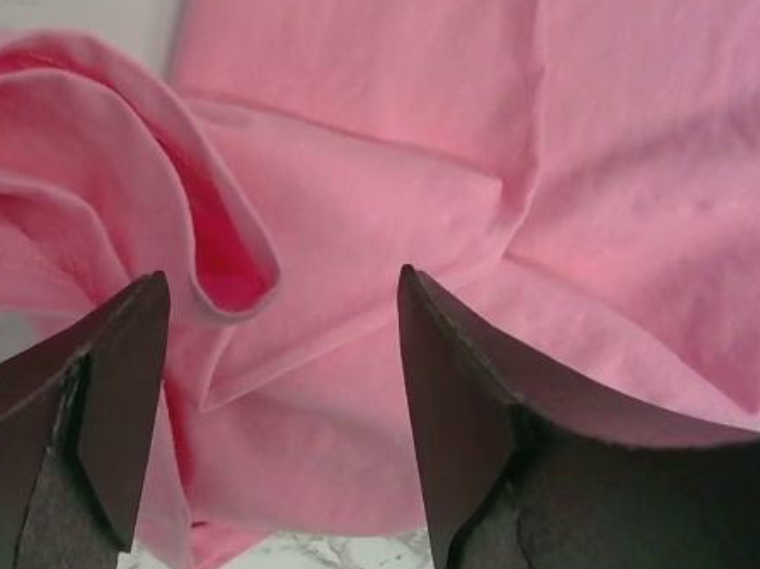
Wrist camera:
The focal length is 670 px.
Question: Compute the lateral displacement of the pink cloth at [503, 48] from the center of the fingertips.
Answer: 0.075 meters right

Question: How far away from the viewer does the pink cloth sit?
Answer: 0.226 meters

